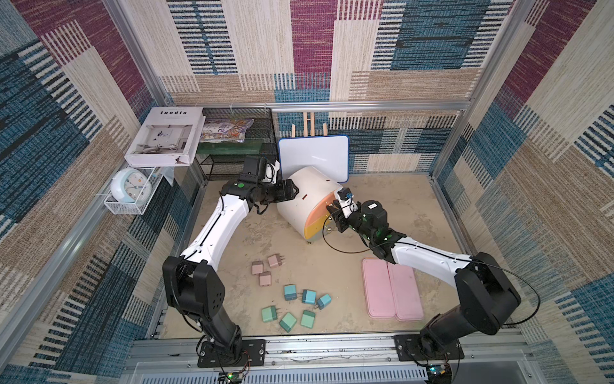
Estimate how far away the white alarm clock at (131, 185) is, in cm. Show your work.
Edges: (131, 168), (131, 202)
Physical size ≈ 9.4 cm
Size in the image = 202 - 168 = 34 px
Focal length ≈ 240 px
Depth = focal length · physical size / size in the image = 240 · 9.4 / 34 = 66.4 cm
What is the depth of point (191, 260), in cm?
45.7
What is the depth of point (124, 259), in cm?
74.8
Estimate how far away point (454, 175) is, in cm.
111.7
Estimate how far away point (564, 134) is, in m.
0.624
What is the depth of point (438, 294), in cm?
86.5
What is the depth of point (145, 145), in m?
0.730
